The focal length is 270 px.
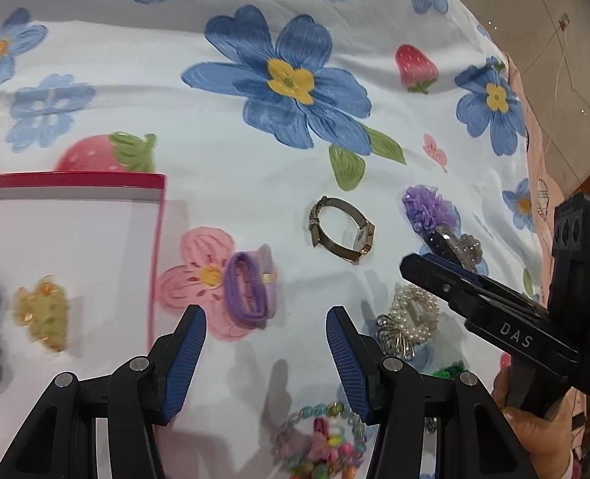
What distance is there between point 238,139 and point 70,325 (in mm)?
214

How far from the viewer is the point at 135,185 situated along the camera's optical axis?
0.175m

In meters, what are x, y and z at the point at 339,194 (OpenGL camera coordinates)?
(0.045, 0.045, -0.268)

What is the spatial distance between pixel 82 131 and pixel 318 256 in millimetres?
248

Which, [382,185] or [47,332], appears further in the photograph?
[382,185]

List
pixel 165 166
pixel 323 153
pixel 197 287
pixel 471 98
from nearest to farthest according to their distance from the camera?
pixel 197 287 → pixel 165 166 → pixel 323 153 → pixel 471 98

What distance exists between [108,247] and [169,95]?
0.174 m

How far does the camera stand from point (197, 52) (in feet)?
0.887

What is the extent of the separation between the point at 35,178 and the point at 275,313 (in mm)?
219

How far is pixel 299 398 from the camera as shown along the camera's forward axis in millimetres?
158

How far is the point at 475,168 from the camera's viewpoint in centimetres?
49.6

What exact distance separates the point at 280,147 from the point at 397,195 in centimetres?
16.1

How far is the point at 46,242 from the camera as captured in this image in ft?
0.450

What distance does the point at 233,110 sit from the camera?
263 mm

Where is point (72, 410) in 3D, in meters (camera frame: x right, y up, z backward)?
(-0.058, -0.047, -0.044)

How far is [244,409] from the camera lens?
0.463ft

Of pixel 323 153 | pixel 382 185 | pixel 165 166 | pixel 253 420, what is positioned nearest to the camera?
pixel 253 420

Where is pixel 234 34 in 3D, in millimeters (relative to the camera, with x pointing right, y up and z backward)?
(-74, 282, -289)

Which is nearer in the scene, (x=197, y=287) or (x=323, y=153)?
(x=197, y=287)

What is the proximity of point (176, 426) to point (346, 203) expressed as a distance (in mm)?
231

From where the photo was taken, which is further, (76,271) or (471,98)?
(471,98)

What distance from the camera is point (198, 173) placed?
8.37 inches

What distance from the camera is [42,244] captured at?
135 mm
